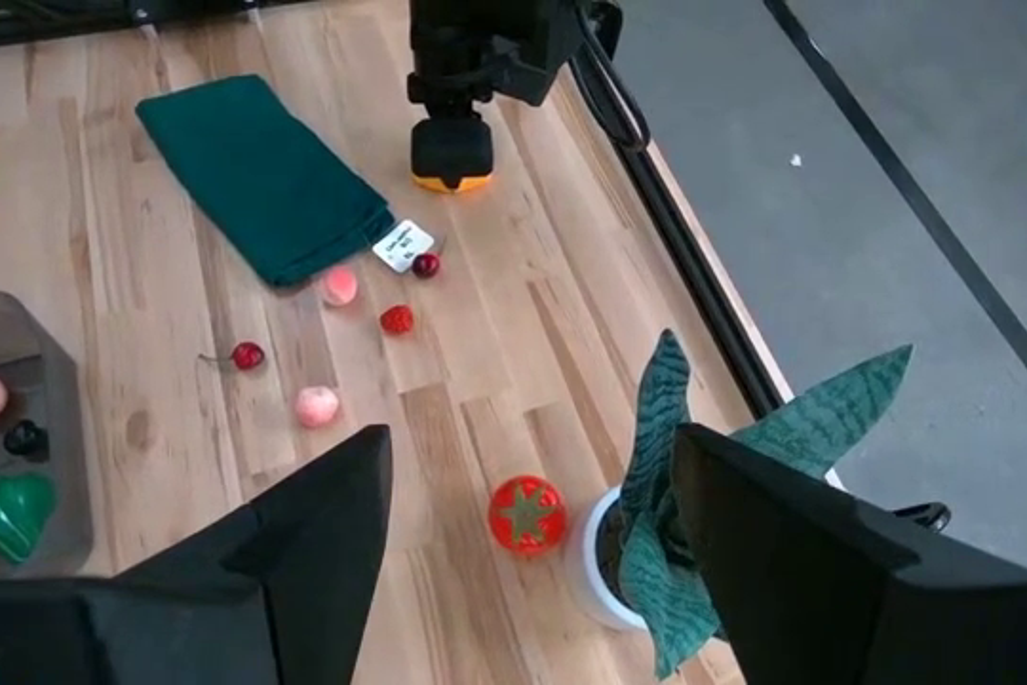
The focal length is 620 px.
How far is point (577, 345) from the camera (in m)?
0.531
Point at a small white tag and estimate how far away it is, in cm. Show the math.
Position in the image: (407, 240)
Endpoints: (385, 262), (420, 230)
Apparent size = sqrt((420 - 385)^2 + (262 - 230)^2) = 47 px
True size: about 4.5 cm
Depth = focal length * true size / apparent size = 620 * 4.5 / 47 = 59.4 cm
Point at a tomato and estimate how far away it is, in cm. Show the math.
Position in the image: (527, 516)
Endpoints: (528, 476), (528, 554)
Apparent size = 554 - 476 = 78 px
True size: about 5.3 cm
Depth = focal length * true size / apparent size = 620 * 5.3 / 78 = 42.1 cm
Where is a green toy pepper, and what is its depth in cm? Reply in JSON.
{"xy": [10, 510], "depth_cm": 39.2}
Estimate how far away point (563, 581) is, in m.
0.450
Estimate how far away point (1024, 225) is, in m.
1.870
